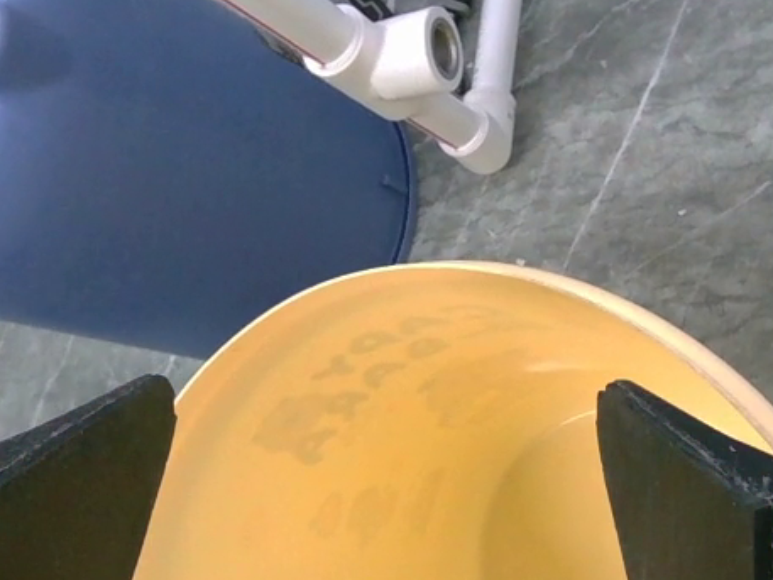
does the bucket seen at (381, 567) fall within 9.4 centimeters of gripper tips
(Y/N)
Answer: N
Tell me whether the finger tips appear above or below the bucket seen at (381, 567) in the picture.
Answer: above
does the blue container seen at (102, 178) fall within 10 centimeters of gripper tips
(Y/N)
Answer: N
